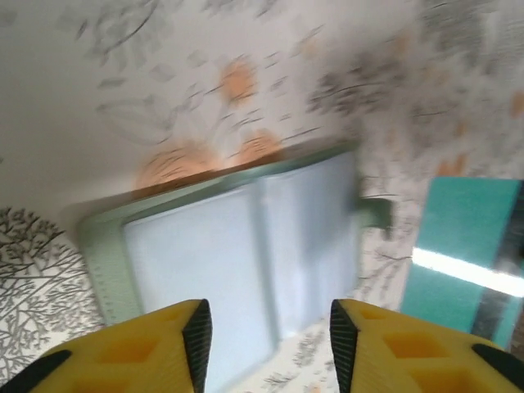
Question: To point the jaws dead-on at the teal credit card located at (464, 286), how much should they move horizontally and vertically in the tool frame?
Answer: right 8.3 cm, then down 2.1 cm

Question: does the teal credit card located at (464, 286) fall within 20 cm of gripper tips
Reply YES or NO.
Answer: YES

